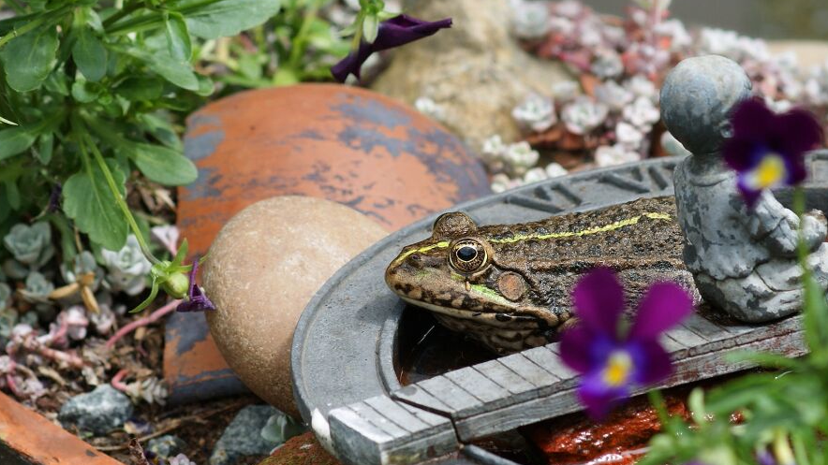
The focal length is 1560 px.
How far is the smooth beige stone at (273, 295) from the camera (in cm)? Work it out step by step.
Endpoints: (341, 204), (248, 389)
True size: about 28.1 cm
Size in the image = sqrt((341 - 248)^2 + (389 - 204)^2) = 207 px
Depth = focal length * true size / size in the image = 1560 * 28.1 / 207 = 211.8 cm
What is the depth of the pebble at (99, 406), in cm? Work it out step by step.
Endpoints: (63, 426), (130, 398)
True size: about 10.6 cm
Size in the image = sqrt((130 - 63)^2 + (426 - 398)^2) = 73 px
Depth = focal length * true size / size in the image = 1560 * 10.6 / 73 = 226.5 cm
